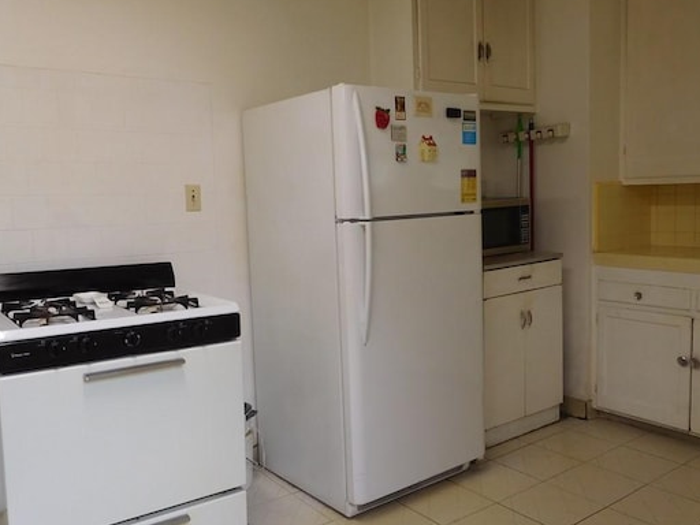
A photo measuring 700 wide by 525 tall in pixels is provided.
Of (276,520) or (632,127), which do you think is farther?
(632,127)

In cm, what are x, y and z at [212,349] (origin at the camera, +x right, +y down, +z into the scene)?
(-44, 28, 214)

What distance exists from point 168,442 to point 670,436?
2355 mm

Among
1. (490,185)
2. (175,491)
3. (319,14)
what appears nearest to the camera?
(175,491)

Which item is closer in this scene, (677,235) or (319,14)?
(319,14)

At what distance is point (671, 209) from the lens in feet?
12.1

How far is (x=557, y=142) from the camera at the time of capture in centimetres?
349

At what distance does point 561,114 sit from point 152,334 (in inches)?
94.4

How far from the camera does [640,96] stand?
3.40 meters

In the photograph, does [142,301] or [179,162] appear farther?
[179,162]

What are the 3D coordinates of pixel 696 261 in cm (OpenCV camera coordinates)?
(151, 0, 297)

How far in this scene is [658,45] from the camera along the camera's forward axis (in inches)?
131

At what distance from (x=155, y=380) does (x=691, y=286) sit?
2305 millimetres

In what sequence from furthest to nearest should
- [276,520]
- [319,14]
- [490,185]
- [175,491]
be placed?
[490,185]
[319,14]
[276,520]
[175,491]

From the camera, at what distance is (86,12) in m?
2.48

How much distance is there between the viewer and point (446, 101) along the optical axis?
2.62 meters

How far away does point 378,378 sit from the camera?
248 centimetres

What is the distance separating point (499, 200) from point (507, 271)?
419 millimetres

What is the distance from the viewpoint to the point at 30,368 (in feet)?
5.99

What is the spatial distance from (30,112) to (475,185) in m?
1.68

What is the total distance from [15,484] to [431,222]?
63.7 inches

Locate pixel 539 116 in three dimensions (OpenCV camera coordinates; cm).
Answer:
(99, -76, 356)

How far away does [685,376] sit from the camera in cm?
303
